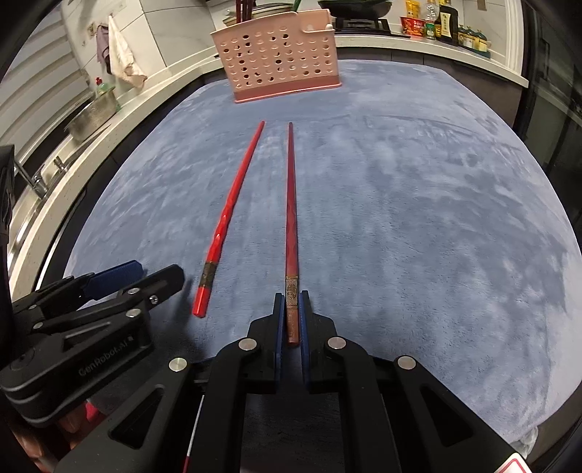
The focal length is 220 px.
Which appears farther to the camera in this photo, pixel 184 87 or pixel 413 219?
pixel 184 87

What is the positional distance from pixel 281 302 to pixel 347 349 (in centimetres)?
5.0

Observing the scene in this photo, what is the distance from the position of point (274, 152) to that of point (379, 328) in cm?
18.7

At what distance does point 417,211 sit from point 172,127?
1.420 feet

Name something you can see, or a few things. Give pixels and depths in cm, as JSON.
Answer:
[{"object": "dark red chopstick", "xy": [291, 203], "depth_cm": 17.3}]

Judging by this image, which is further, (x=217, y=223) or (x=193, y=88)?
(x=193, y=88)

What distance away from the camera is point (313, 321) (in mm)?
95

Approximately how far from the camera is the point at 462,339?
0.10 metres

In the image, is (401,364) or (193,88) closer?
(401,364)

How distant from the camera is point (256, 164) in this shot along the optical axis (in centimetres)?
21.3

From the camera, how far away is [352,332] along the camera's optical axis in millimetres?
115

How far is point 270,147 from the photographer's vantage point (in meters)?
0.22

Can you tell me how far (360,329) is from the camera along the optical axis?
11.5 cm

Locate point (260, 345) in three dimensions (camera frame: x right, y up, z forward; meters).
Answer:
(-0.012, -0.037, 0.077)

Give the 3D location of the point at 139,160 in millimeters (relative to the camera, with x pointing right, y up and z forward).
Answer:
(-269, 148, 309)

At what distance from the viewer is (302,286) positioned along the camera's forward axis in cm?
13.6

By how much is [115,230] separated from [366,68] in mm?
537

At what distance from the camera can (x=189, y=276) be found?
15.8 cm
